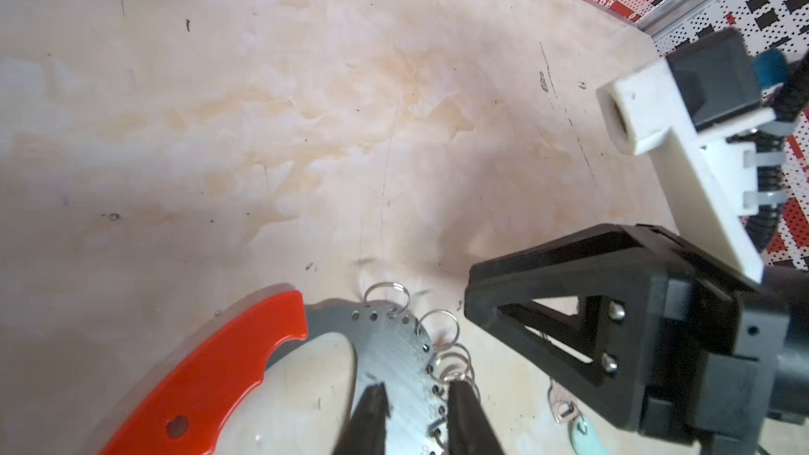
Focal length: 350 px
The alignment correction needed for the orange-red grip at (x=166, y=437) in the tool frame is 86 mm to the left and 36 mm down.
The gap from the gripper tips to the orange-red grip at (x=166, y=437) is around 95 mm.
